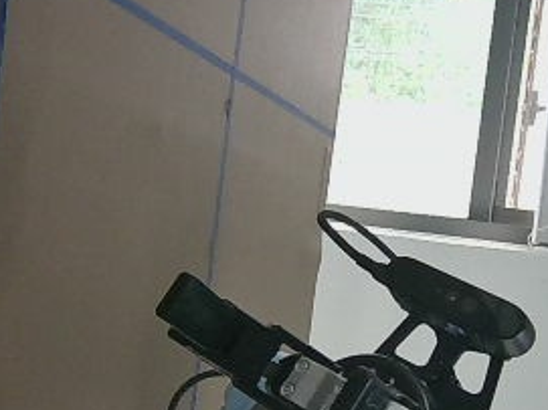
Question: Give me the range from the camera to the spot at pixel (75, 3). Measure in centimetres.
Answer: The spot at pixel (75, 3) sits about 75.7 centimetres away.

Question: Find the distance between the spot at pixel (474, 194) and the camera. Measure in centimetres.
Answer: Looks like 261.5 centimetres.

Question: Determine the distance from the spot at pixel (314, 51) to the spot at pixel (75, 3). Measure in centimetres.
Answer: Close to 55.5 centimetres.

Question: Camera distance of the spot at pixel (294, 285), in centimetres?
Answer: The camera is 129.5 centimetres from the spot at pixel (294, 285).

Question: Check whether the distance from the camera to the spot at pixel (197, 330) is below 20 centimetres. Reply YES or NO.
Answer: NO

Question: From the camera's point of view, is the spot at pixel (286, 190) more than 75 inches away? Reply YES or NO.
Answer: NO

